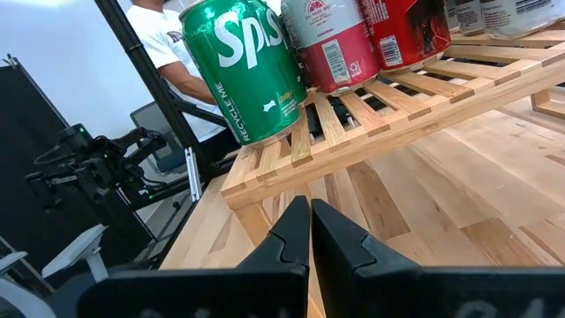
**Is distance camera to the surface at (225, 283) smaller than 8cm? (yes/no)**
yes

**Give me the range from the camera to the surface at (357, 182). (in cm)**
roughly 47cm

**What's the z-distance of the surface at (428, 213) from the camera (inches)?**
roughly 13in

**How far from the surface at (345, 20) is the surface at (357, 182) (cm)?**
roughly 27cm

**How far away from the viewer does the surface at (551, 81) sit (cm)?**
roughly 17cm

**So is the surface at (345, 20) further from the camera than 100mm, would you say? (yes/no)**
yes

